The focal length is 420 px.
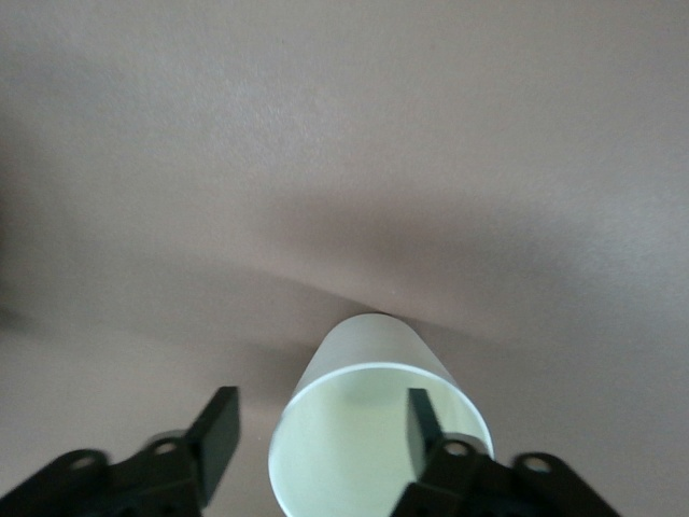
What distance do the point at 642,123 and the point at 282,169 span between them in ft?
0.56

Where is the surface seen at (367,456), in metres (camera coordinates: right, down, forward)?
(0.009, 0.089, 0.191)

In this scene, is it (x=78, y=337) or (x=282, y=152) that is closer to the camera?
(x=282, y=152)

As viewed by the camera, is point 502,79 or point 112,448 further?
point 112,448

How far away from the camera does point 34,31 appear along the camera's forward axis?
0.19 metres

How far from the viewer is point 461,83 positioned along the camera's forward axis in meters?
0.19

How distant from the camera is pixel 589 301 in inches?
8.42

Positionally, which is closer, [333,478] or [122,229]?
[333,478]

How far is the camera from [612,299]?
0.701ft

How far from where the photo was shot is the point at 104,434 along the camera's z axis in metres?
0.23

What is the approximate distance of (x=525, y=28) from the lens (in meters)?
0.19

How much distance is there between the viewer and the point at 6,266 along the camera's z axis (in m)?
0.21

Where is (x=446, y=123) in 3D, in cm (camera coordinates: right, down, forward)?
(4.6, -6.6, 19.6)

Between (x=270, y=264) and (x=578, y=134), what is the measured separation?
0.531ft

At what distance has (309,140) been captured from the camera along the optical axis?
199mm

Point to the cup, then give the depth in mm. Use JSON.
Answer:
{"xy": [371, 345], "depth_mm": 157}

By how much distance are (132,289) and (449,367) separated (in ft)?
0.56

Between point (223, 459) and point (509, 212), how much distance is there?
16.5 centimetres
